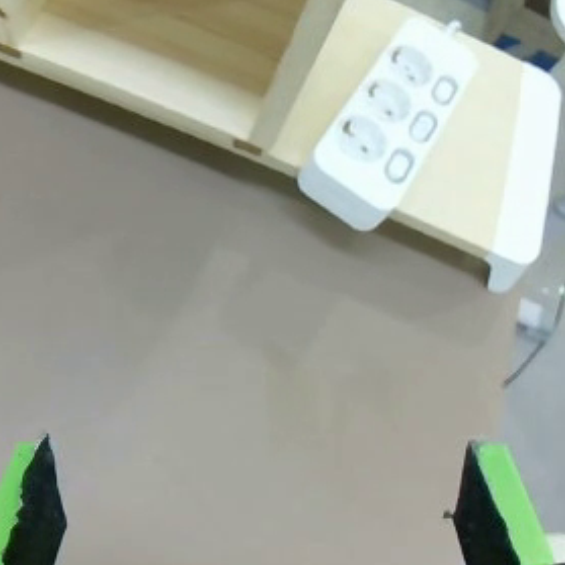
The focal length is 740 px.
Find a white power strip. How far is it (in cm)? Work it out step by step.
Position in the image: (379, 138)
Edges: (355, 91), (434, 145)
Size in the image = sqrt((434 - 355)^2 + (145 - 91)^2) = 96 px
True size: about 6.9 cm
Depth = focal length * true size / size in the image = 740 * 6.9 / 96 = 53.2 cm
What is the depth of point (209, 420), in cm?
51.1
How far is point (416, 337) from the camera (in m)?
0.562
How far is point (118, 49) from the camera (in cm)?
51.8
